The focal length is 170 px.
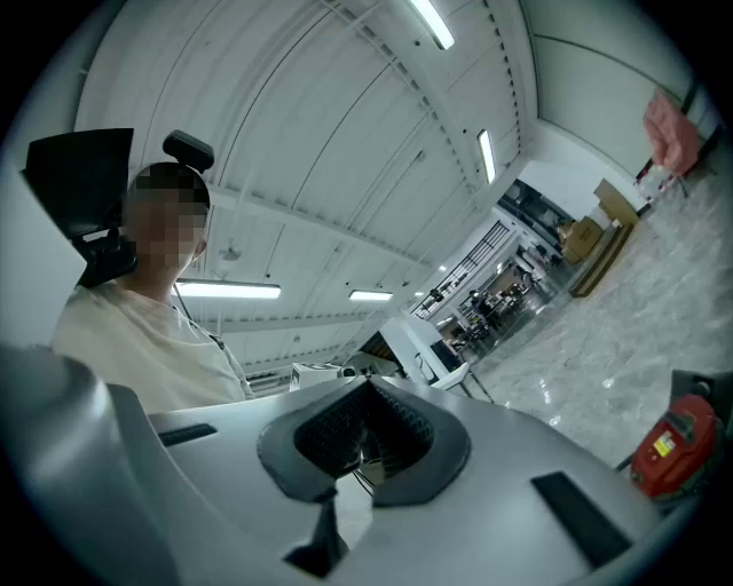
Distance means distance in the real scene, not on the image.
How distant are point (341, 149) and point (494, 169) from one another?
2.466 m

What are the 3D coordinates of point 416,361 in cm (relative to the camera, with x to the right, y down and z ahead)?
(136.9, 190.6, 463.9)

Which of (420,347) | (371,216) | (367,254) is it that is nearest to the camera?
(371,216)

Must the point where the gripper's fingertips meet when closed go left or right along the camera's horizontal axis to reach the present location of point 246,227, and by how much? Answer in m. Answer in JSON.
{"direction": "left", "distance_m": 1.154}

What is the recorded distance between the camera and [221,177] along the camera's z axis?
100.7cm

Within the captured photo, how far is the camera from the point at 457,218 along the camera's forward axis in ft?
10.577

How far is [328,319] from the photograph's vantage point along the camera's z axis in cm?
343.4

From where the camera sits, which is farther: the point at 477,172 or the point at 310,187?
the point at 477,172

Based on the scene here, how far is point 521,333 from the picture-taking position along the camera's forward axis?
280.2 cm

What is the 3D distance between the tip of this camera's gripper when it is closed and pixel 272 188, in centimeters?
178.2

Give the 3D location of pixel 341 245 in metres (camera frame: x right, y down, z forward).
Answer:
(-0.347, -0.647, 2.285)

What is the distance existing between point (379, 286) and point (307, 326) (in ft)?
5.432

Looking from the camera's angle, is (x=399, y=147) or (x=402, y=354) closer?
(x=399, y=147)

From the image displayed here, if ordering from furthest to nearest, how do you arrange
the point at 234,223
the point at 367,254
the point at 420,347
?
the point at 420,347, the point at 367,254, the point at 234,223

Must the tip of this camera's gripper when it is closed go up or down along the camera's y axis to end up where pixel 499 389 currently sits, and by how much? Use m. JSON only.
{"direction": "down", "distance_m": 1.367}

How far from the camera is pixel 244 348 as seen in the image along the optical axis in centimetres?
270.1

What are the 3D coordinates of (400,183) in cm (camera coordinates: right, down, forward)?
(41.5, -140.0, 198.8)

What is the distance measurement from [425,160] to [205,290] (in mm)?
2861

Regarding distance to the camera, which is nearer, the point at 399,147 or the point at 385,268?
the point at 399,147

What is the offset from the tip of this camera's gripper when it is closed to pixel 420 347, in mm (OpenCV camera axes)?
(1336, 1295, 4050)

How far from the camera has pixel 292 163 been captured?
1.242 metres

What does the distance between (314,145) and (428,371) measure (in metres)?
5.092

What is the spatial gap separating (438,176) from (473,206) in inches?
63.93

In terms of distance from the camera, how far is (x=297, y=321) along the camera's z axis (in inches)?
116.19

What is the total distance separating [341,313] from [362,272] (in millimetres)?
1114

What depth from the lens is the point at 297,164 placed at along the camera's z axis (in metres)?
1.270

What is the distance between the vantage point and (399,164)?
5.760 feet
